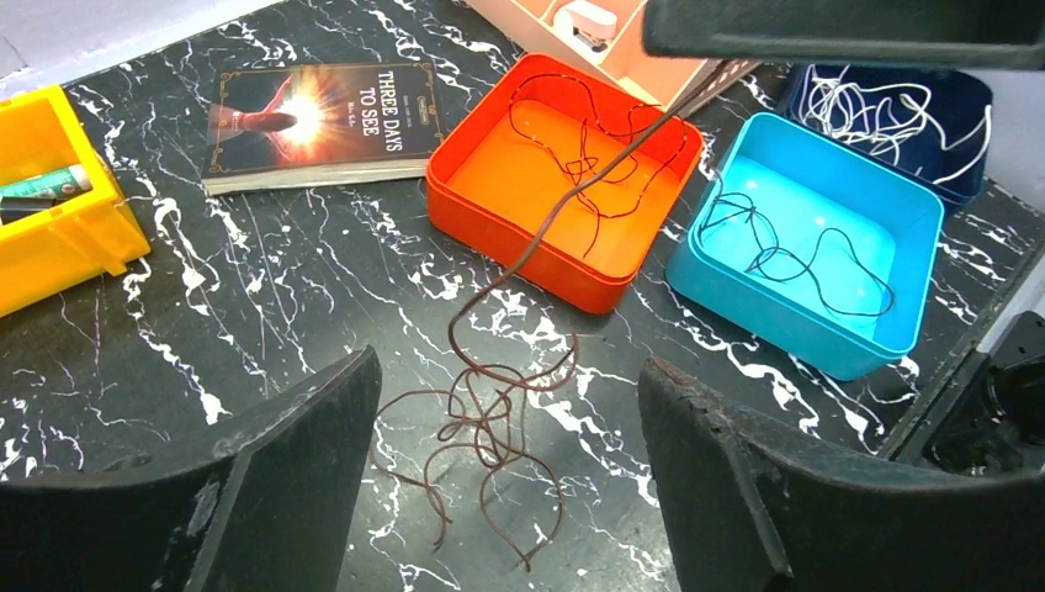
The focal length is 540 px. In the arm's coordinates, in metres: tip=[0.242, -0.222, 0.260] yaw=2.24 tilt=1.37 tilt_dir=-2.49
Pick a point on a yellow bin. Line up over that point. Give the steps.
Yellow bin: pixel (74, 241)
Going straight down, the gripper lands at: (464, 496)
Error right in the picture ≈ -0.276 m
Error up in the picture ≈ 0.149 m
Picture right, in the arm's axes = (cos(yaw), sin(yaw)) = (cos(2.24), sin(2.24)) = (-0.620, 0.784)
Picture up, in the arm's axes = (-sin(yaw), cos(yaw)) = (-0.784, -0.620)
Move = error right · picture right + error up · picture up = -0.276 · (-0.620, 0.784) + 0.149 · (-0.784, -0.620) = (0.054, -0.309) m
New position = tip + move = (0.242, -0.222) + (0.054, -0.309) = (0.296, -0.531) m
Distance to move = √(0.054² + (-0.309)²) = 0.314 m
Lined up already (within 0.02 m)? 0.314 ≥ 0.02, so no
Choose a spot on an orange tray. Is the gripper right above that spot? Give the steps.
Orange tray: pixel (498, 184)
Going straight down, the gripper lands at: (464, 496)
Error right in the picture ≈ 0.018 m
Error up in the picture ≈ 0.266 m
Picture right, in the arm's axes = (cos(yaw), sin(yaw)) = (cos(2.24), sin(2.24)) = (-0.620, 0.784)
Picture up, in the arm's axes = (-sin(yaw), cos(yaw)) = (-0.784, -0.620)
Move = error right · picture right + error up · picture up = 0.018 · (-0.620, 0.784) + 0.266 · (-0.784, -0.620) = (-0.220, -0.151) m
New position = tip + move = (0.242, -0.222) + (-0.220, -0.151) = (0.022, -0.373) m
Distance to move = √((-0.220)² + (-0.151)²) = 0.267 m
Lined up (within 0.02 m)? 0.267 ≥ 0.02, so no
